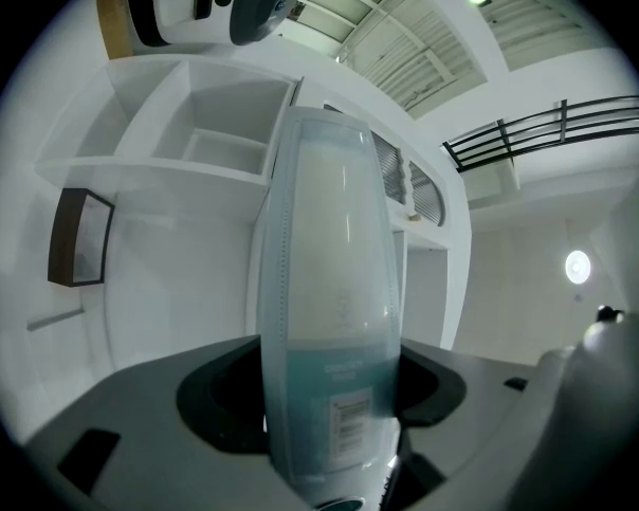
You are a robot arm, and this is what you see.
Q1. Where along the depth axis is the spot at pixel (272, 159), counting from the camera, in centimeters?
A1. I'd say 21.6 centimeters.

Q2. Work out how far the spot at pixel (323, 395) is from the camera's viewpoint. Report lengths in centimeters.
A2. Estimated at 6.8 centimeters.

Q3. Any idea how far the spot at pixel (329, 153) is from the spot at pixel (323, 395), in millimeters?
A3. That's roughly 152 millimeters.

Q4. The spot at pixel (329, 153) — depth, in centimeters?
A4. That's 10.4 centimeters.

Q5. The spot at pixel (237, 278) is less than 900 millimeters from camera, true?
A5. yes

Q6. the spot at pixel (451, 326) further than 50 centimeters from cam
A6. yes

